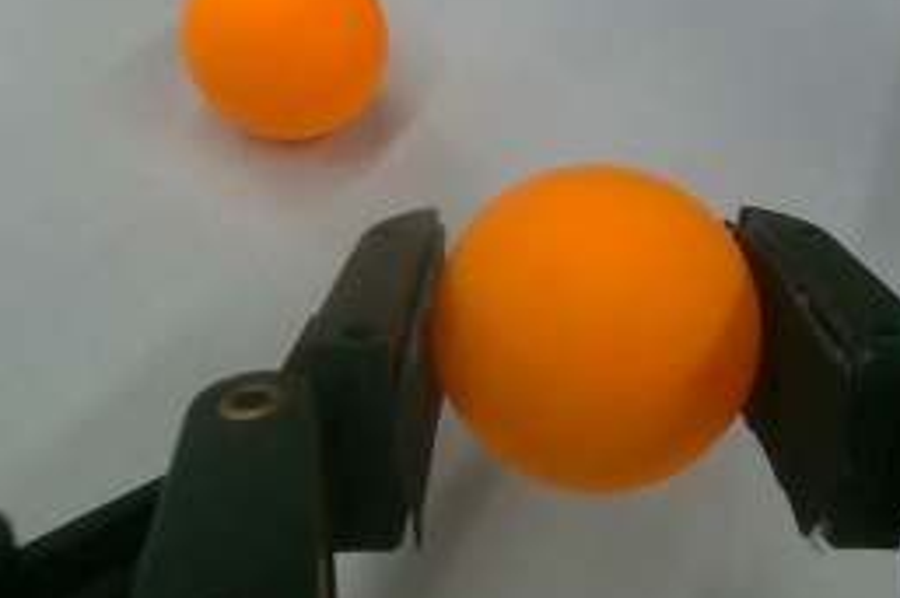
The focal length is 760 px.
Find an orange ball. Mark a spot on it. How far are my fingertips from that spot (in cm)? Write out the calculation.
Where the fingertips would meet: pixel (580, 274), depth ≈ 11.4 cm
Orange ball: pixel (593, 305), depth ≈ 6.9 cm
Forward = object depth − fingertip depth = 6.9 − 11.4 = -4.5 cm
Right of the fingertips ≈ -0.3 cm
Down from the fingertips ≈ 0.0 cm
Straight-line distance = √(forward² + right² + down²) = √((-4.5)² + (-0.3)² + 0.0²) = 4.5 cm
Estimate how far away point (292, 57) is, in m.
0.14
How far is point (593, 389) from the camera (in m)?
0.07
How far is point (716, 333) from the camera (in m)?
0.07
